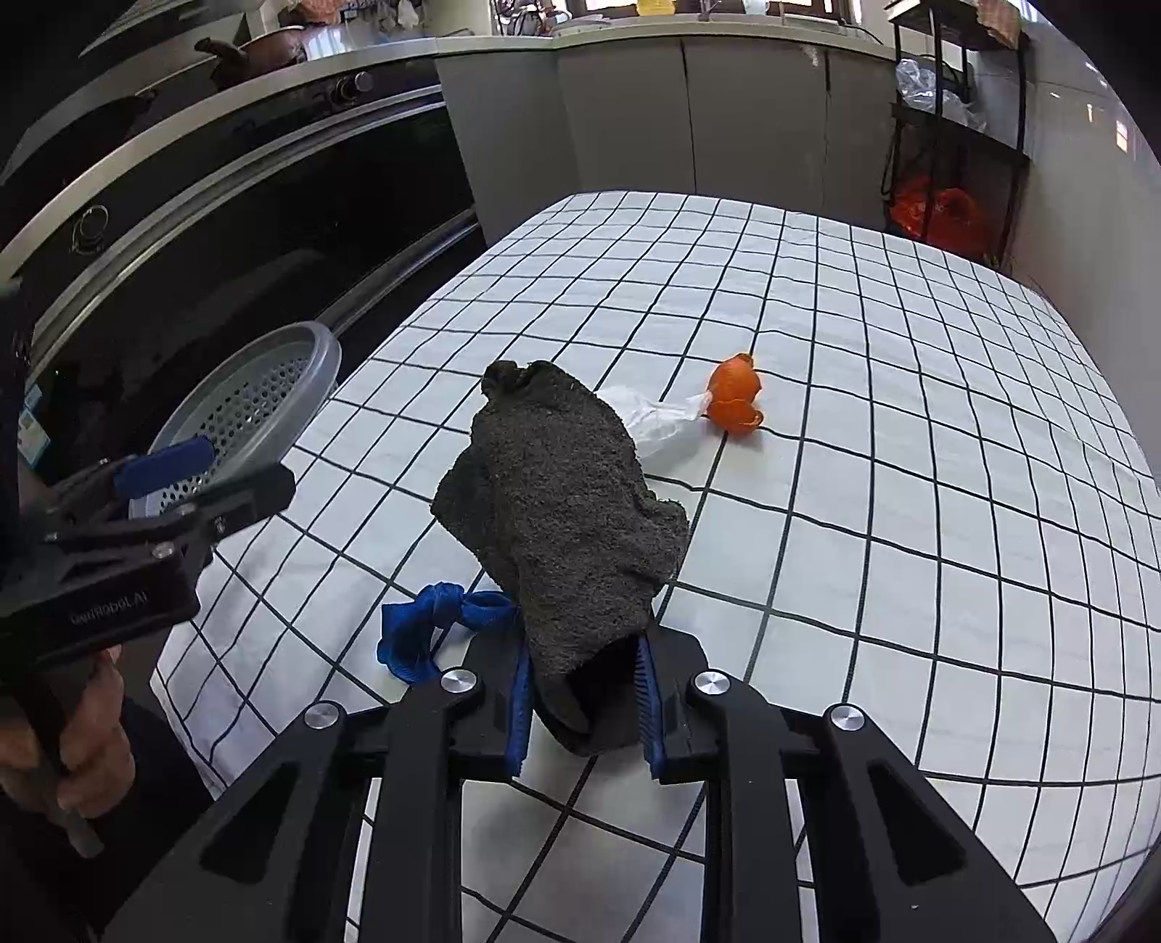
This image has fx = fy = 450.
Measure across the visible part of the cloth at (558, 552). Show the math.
Physical span ≈ 4.8 cm
Opposite edges: (497, 585), (660, 499)
Span in pixels = √((660 - 497)² + (585 - 499)²) = 184 px
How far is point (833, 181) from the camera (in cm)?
78.1
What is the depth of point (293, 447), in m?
0.267
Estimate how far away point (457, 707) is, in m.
0.072
